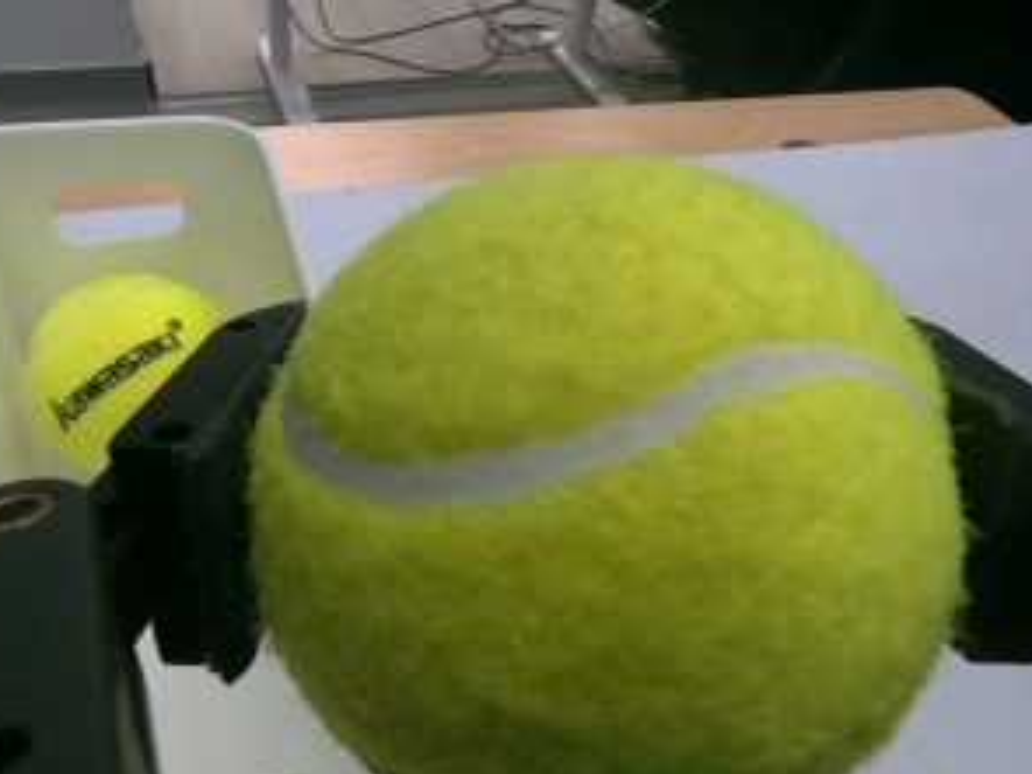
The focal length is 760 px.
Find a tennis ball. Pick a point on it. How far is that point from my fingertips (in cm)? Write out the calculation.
Where the fingertips would meet: pixel (554, 387), depth: about 10.8 cm
Tennis ball: pixel (127, 323), depth: about 22.7 cm
Forward = object depth - fingertip depth = 22.7 - 10.8 = 11.9 cm
Right of the fingertips: about -12.3 cm
Down from the fingertips: about -2.4 cm
Straight-line distance = sqrt(forward^2 + right^2 + down^2) = sqrt(11.9^2 + (-12.3)^2 + (-2.4)^2) = 17.3 cm
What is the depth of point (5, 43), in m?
1.468
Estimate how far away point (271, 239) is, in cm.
24.9
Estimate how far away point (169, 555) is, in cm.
7.9
